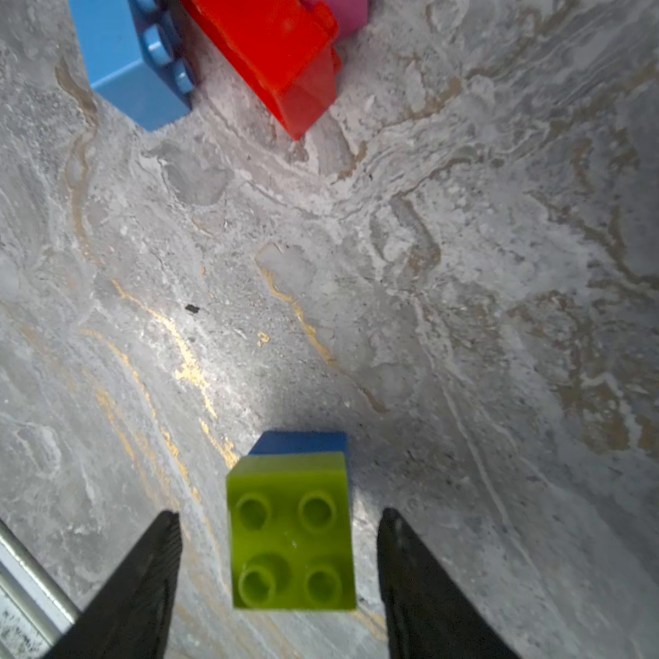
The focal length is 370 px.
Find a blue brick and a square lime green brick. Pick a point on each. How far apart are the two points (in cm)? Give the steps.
Blue brick: at (129, 37), depth ≈ 10.7 cm
Square lime green brick: at (287, 492), depth ≈ 8.9 cm
Difference in the image plane ≈ 12.4 cm
Depth difference = 10.7 - 8.9 = 1.8 cm
Total distance = sqrt(difference in the image plane^2 + depth difference^2) = sqrt(12.4^2 + 1.8^2) = 12.5 cm
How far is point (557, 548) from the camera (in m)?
0.12
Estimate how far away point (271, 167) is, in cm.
13.1
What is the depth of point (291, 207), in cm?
13.0
